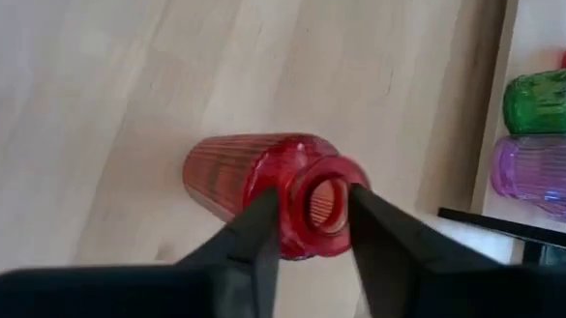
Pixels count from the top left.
end-effector offset to the red vase at (x=241, y=163) (centimetres):
2.7 to the left, 0.5 up and 2.2 forward
the ribbed pink vase at (x=540, y=175) side relative to gripper (left/right):
right
approach-axis distance from fingertips to the ribbed pink vase at (x=540, y=175) (centimetres):
16.7
sideways alignment to the green vase at (x=547, y=101) (centimetres):
24.3 to the right
